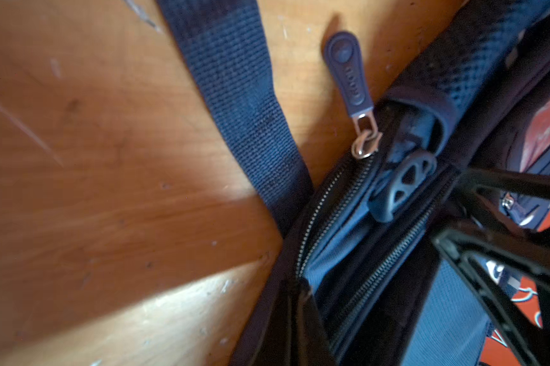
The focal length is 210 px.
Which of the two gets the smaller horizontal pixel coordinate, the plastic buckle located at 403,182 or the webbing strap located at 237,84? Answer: The webbing strap
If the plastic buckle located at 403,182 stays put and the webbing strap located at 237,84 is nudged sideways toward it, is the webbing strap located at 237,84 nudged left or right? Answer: Right
